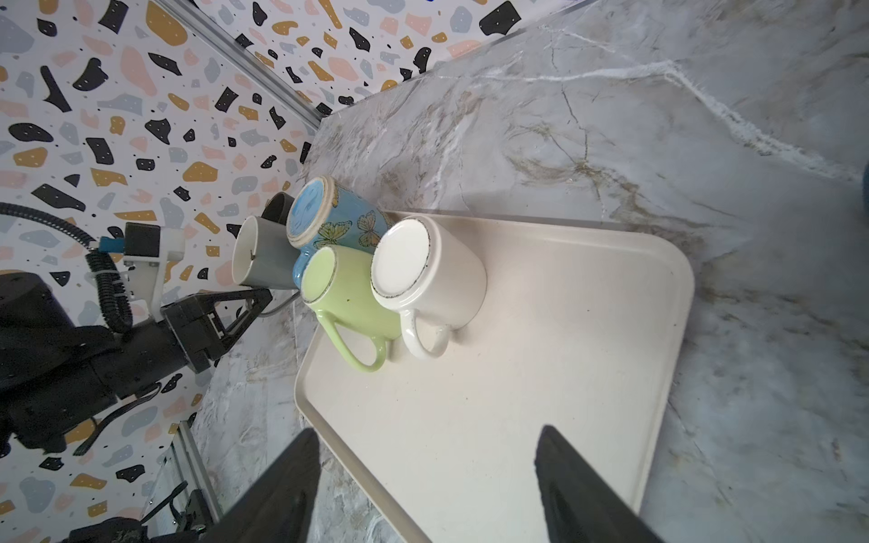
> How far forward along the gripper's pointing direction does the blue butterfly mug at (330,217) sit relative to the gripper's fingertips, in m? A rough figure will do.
around 0.24 m
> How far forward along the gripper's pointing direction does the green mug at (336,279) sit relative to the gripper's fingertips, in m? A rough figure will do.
around 0.18 m
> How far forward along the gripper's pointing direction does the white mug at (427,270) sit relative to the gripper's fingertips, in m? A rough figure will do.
around 0.15 m
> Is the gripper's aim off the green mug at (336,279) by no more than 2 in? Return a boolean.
false
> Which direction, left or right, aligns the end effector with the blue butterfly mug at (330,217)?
left
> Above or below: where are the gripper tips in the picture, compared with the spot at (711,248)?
below
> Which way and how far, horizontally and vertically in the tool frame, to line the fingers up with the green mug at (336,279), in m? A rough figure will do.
left 0.09 m, down 0.04 m
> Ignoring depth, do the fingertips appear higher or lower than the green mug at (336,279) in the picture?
lower
